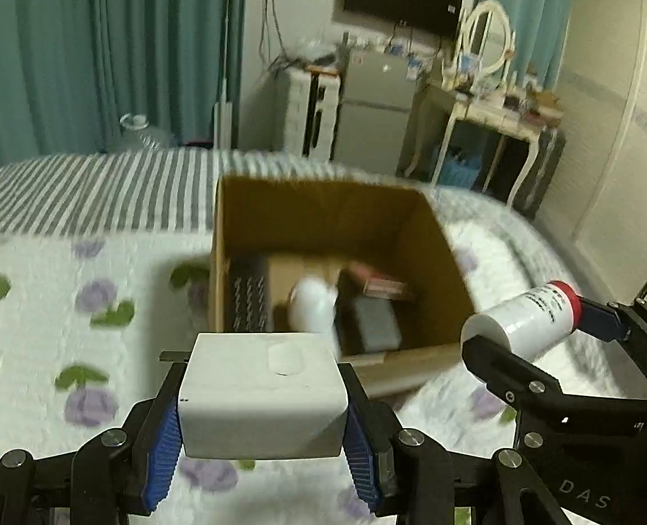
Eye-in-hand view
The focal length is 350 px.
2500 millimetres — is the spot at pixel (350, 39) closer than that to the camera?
yes

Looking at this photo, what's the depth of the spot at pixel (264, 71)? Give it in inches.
72.9 inches

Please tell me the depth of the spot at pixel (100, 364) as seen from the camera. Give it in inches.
10.1 inches

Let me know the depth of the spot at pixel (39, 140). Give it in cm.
111.1 centimetres

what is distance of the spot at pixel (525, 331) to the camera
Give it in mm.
145 millimetres

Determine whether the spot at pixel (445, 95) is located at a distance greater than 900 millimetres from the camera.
yes

